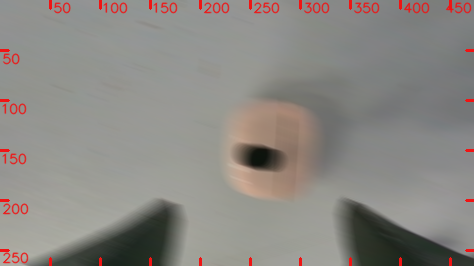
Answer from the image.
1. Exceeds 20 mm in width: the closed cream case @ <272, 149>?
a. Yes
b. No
a. Yes
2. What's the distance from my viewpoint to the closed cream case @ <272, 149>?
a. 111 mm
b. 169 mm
b. 169 mm
